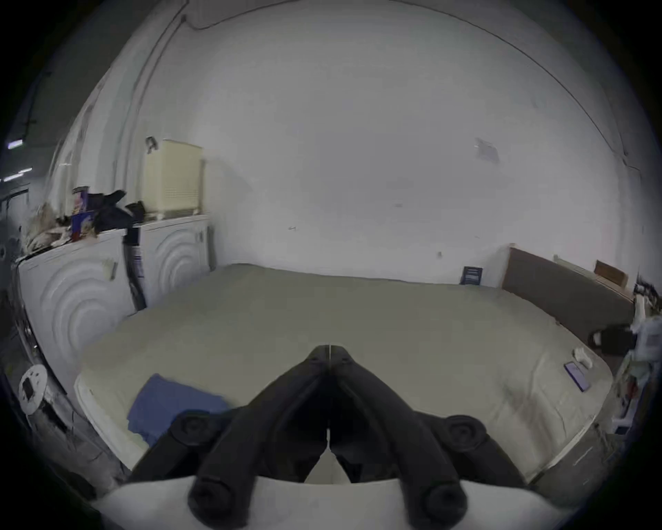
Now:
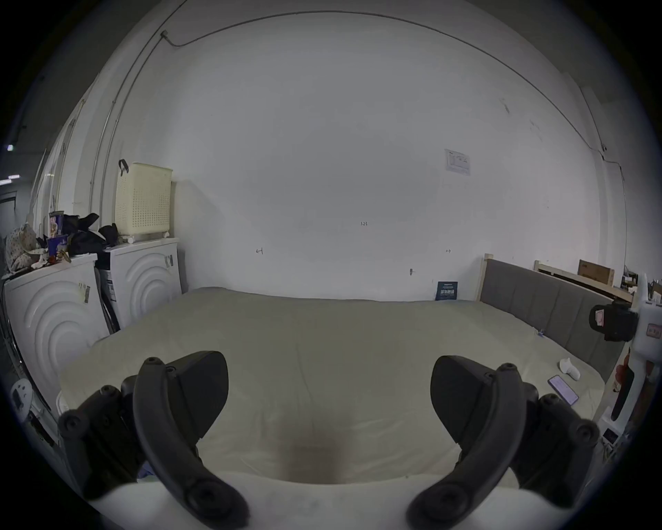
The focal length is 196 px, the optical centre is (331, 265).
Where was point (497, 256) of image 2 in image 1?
[519, 246]
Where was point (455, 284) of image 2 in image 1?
[480, 270]
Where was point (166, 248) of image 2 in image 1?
[196, 225]
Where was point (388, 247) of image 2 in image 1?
[418, 229]
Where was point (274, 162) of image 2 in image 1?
[308, 141]
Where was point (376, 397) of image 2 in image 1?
[417, 366]
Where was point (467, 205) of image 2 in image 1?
[493, 194]
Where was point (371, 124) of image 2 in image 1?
[404, 109]
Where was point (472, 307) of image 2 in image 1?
[495, 294]
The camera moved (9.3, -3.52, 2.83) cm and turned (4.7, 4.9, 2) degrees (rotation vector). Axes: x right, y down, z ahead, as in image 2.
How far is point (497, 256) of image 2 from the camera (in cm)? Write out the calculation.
Same point in image 1: (519, 246)
Lens distortion: too large to triangulate
Depth ≈ 116.7 cm
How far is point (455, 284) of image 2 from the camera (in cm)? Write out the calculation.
Same point in image 1: (480, 270)
Lens distortion: too large to triangulate
Depth ≈ 121.7 cm
